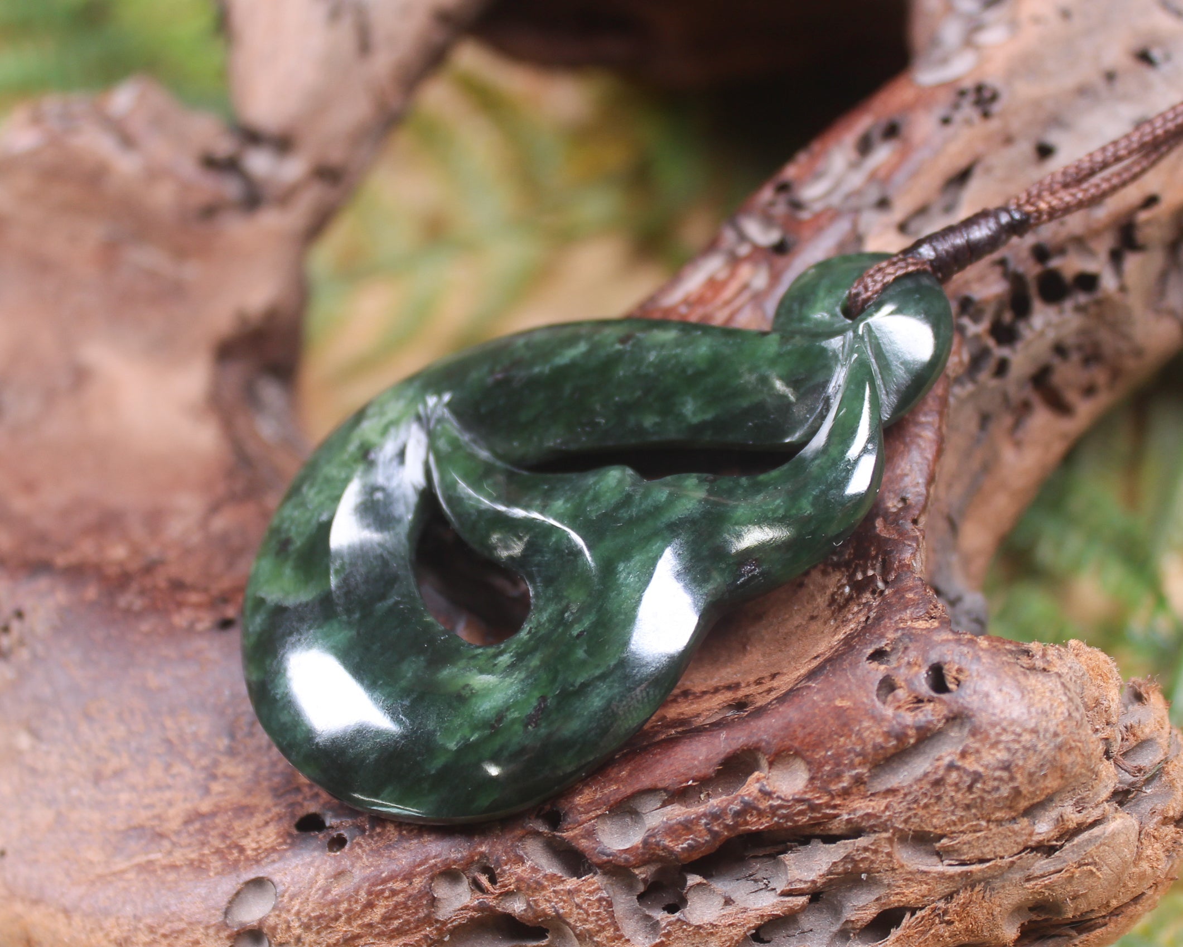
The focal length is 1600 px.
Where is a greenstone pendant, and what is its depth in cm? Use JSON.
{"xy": [562, 539], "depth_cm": 9.9}
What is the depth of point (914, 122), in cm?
11.8
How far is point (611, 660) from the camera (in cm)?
9.5
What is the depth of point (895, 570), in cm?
10.0
